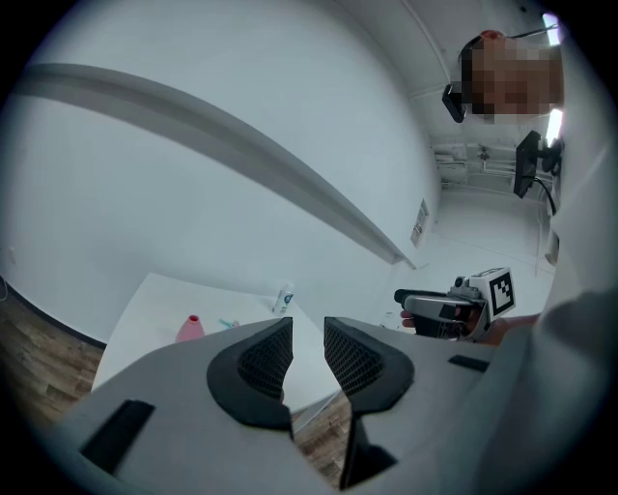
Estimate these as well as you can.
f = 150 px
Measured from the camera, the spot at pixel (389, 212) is 1.098 m away.
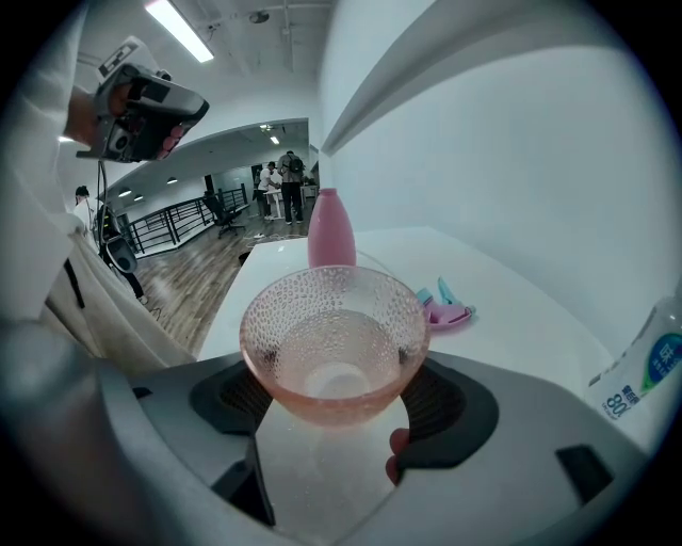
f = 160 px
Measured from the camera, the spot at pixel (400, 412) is 0.106 m away.
